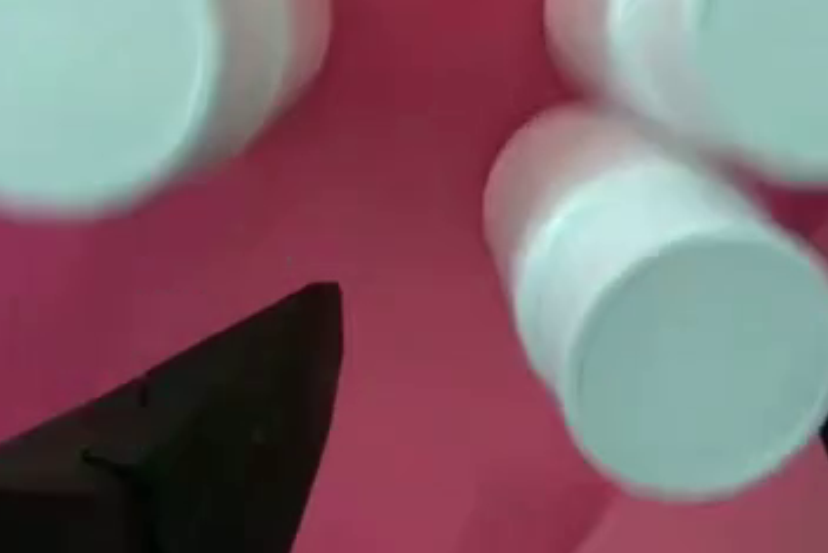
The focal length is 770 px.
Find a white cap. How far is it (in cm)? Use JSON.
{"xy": [678, 304], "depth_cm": 8.4}
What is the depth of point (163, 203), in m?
0.148
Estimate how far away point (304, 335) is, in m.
0.089
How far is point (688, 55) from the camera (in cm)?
8.0
